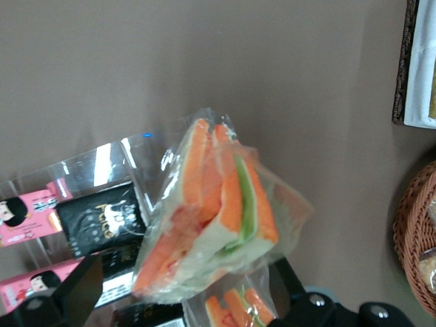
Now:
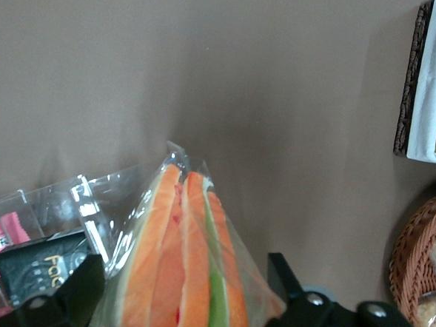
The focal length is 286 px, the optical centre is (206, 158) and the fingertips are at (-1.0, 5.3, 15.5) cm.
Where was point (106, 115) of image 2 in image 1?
[133, 94]
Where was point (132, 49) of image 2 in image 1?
[153, 36]
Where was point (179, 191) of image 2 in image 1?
[209, 138]
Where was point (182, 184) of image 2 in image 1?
[211, 133]
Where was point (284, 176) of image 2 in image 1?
[292, 147]
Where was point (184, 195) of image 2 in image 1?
[215, 138]
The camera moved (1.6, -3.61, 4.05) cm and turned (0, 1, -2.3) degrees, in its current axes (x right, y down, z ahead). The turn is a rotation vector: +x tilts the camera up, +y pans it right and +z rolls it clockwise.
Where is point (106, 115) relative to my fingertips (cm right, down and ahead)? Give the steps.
Same point in image 1: (133, 94)
Lens distortion: small
Corrected for the turn = (133, 94) rotated by (0, -1, 2.3) degrees = (130, 91)
Parallax in x = 130 - 106 = 24 px
Pixels from centre = 130 - 206 = -76 px
Depth = (focal length * move right - pixels from centre * move ahead) / parallax = (286 * 1.6 - (-76) * 4.05) / 24 = (457.6 - (-307.8)) / 24 = 765.4 / 24 = 31.9 cm
Right of the camera = (x - centre x) * depth / focal length = (106 - 206) * 31.9 / 286 = -11.2 cm
Down from the camera = (y - centre y) * depth / focal length = (115 - 158) * 31.9 / 286 = -4.8 cm
From the fingertips = (right, down, depth) - fingertips = (-11.2, -4.8, 31.9) - (-1.0, 5.3, 15.5) = (-10.2, -10.1, 16.4) cm
Is that point where the fingertips would close? no
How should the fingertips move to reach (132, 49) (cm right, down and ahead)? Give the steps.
Same point in image 1: (153, 36)
Lens distortion: small
Corrected for the turn = (153, 36) rotated by (0, -1, 2.3) degrees = (153, 33)
Parallax in x = 153 - 132 = 21 px
Pixels from centre = 153 - 206 = -53 px
Depth = (focal length * move right - pixels from centre * move ahead) / parallax = (286 * 1.6 - (-53) * 4.05) / 21 = (457.6 - (-214.65)) / 21 = 672.25 / 21 = 32.0 cm
Right of the camera = (x - centre x) * depth / focal length = (132 - 206) * 32.0 / 286 = -8.3 cm
Down from the camera = (y - centre y) * depth / focal length = (49 - 158) * 32.0 / 286 = -12.2 cm
From the fingertips = (right, down, depth) - fingertips = (-8.3, -12.2, 32.0) - (-1.0, 5.3, 15.5) = (-7.3, -17.5, 16.5) cm
Is that point where the fingertips would close? no
